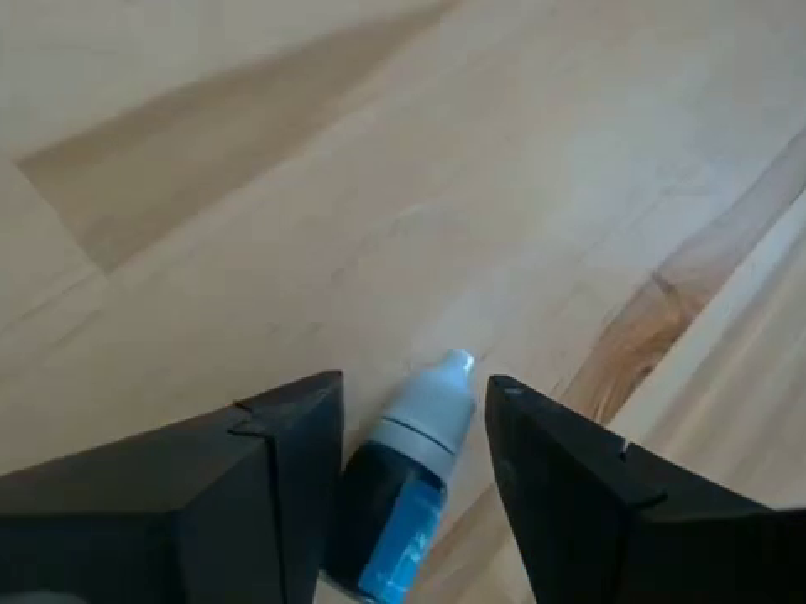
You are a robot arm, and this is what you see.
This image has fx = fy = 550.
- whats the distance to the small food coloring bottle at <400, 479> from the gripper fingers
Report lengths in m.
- 0.023 meters.
